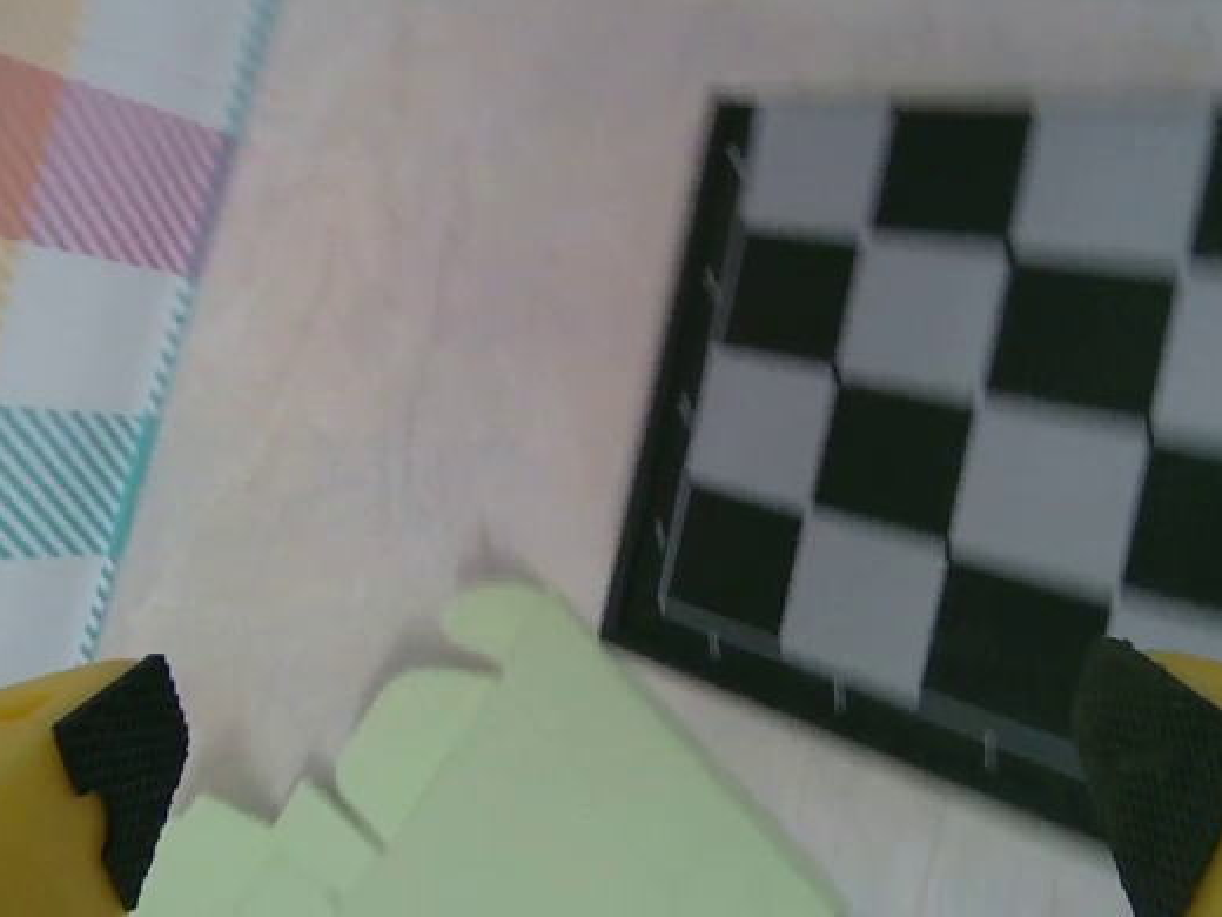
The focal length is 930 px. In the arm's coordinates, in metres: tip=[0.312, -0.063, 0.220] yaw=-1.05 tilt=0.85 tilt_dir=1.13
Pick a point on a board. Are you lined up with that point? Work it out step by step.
Board: pixel (1051, 377)
Where the gripper would land, going straight down: (997, 607)
Offset right in the image: about 0.018 m
Offset up in the image: about 0.057 m
Image right, in the arm's axes = (cos(yaw), sin(yaw)) = (cos(-1.05), sin(-1.05)) = (0.498, -0.867)
Image up, in the arm's axes = (-sin(yaw), cos(yaw)) = (0.867, 0.498)
Move = offset right * image right + offset up * image up = 0.018 * (0.498, -0.867) + 0.057 * (0.867, 0.498) = (0.058, 0.013) m
Goal = tip + move = (0.312, -0.063) + (0.058, 0.013) = (0.370, -0.050) m
Length of the move = sqrt(0.058^2 + 0.013^2) = 0.059 m
Lined up (within 0.02 m)? 0.059 >= 0.02, so no
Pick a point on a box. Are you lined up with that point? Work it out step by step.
Box: pixel (558, 777)
Where the gripper would land, going straight down: (997, 607)
Offset right in the image: about -0.171 m
Offset up in the image: about -0.067 m
Image right, in the arm's axes = (cos(yaw), sin(yaw)) = (cos(-1.05), sin(-1.05)) = (0.498, -0.867)
Image up, in the arm's axes = (-sin(yaw), cos(yaw)) = (0.867, 0.498)
Move = offset right * image right + offset up * image up = -0.171 * (0.498, -0.867) + (-0.067) * (0.867, 0.498) = (-0.143, 0.115) m
Goal = tip + move = (0.312, -0.063) + (-0.143, 0.115) = (0.169, 0.052) m
Length of the move = sqrt((-0.143)^2 + 0.115^2) = 0.184 m
Lined up (within 0.02 m)? 0.184 >= 0.02, so no
